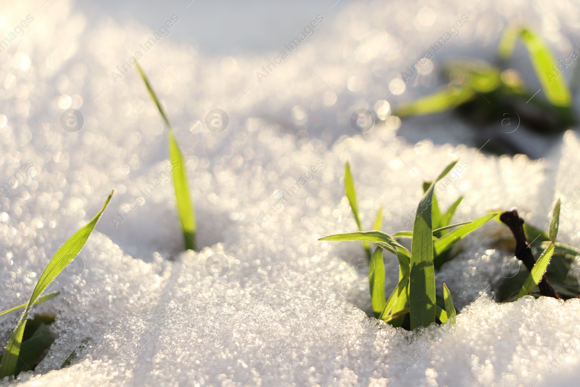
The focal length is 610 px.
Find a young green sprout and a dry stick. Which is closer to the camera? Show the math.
Young green sprout: pixel (178, 176), depth ≈ 22.7 cm
Dry stick: pixel (526, 250), depth ≈ 19.9 cm
Compare the depths: 19.9 < 22.7
Closer to the camera: dry stick
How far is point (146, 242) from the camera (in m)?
0.249
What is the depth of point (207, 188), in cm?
27.7
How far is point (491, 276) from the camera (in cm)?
21.1
